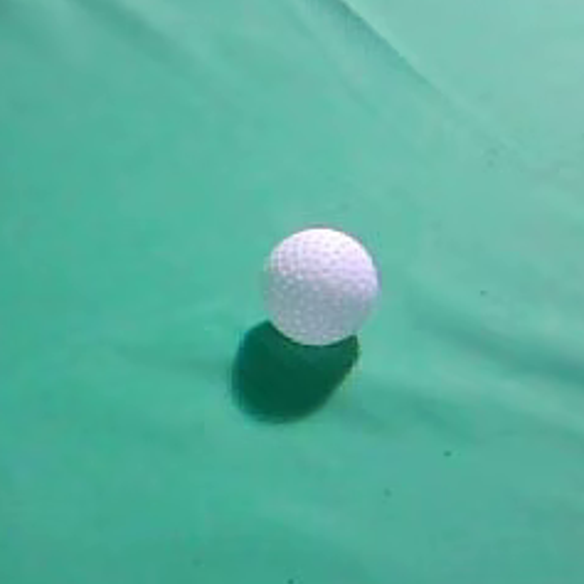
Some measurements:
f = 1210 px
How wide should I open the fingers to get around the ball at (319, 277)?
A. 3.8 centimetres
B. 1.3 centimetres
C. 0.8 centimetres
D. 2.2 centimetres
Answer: A. 3.8 centimetres
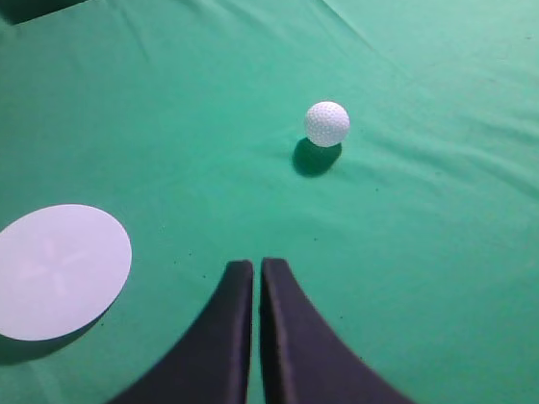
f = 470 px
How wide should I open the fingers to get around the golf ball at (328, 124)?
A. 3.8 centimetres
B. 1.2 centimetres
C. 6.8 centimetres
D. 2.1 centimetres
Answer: A. 3.8 centimetres
